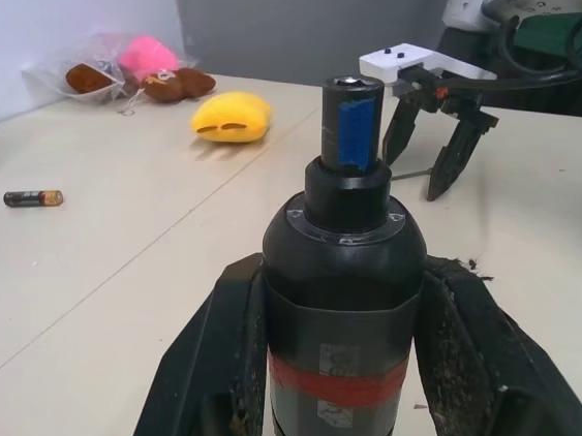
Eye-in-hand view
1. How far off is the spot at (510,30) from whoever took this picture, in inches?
12.0 in
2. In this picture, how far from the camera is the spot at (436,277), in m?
0.077 m
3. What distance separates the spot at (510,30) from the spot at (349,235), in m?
0.314 m
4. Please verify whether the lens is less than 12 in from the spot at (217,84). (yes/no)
no
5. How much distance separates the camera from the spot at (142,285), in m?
0.308 m
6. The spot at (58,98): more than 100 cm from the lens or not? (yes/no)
no
